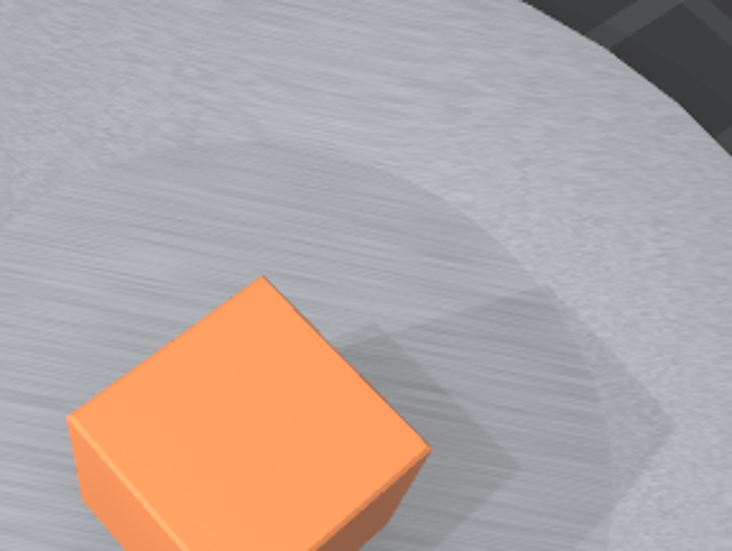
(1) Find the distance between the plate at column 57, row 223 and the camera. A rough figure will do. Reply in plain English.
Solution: The distance from the camera to the plate at column 57, row 223 comes out to 229 millimeters.
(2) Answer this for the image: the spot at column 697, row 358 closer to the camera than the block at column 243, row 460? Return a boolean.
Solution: False
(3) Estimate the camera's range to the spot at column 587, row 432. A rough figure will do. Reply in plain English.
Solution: The z-distance from the camera to the spot at column 587, row 432 is 225 millimeters.
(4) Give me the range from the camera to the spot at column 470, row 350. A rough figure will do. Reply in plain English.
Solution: From the lens, the spot at column 470, row 350 is about 230 millimeters away.
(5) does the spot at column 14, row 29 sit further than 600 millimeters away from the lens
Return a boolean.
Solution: False
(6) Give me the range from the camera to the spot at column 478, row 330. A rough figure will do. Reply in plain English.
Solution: From the viewpoint of this photo, the spot at column 478, row 330 is 233 millimeters away.
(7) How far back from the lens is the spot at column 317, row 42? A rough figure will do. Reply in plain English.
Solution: In camera coordinates, the spot at column 317, row 42 has a depth of 257 millimeters.
